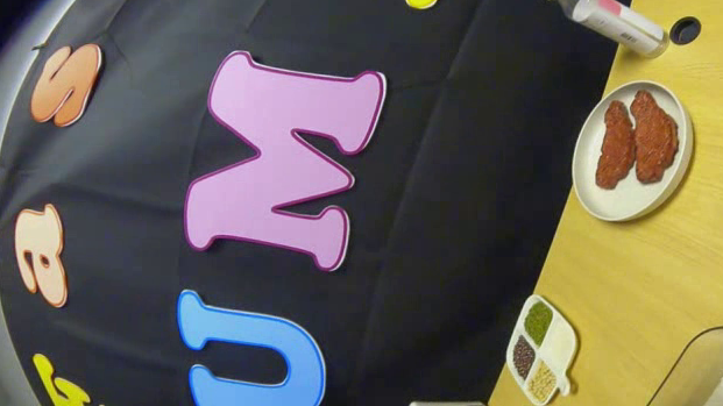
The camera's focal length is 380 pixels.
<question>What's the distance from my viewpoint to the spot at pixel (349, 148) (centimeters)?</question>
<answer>62.3 centimeters.</answer>
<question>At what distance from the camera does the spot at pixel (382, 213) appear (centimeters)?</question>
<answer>63.6 centimeters.</answer>
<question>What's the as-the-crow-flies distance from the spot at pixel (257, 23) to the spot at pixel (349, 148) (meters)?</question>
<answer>0.334 meters.</answer>
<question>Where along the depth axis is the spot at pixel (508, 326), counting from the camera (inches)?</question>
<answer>26.0 inches.</answer>
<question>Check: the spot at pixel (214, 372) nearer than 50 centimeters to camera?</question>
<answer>No.</answer>
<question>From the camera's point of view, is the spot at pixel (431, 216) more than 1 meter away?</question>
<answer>No.</answer>
